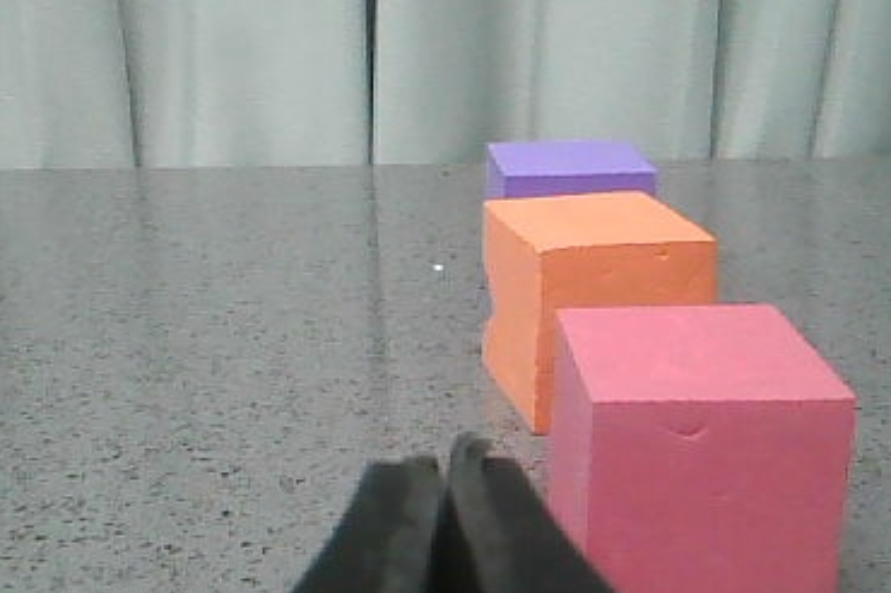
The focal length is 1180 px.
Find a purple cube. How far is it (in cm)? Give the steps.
Pixel: (521, 167)
Edges: (487, 168), (656, 168)
Size in the image = 656 - 487 = 169 px
True size ~ 6.8 cm
Distance = focal length * true size / size in the image = 1180 * 6.8 / 169 = 47.5 cm
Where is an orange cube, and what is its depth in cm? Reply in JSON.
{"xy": [586, 247], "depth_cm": 36.1}
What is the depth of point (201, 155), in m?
0.72
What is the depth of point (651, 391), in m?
0.26
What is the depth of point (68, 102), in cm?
69.6
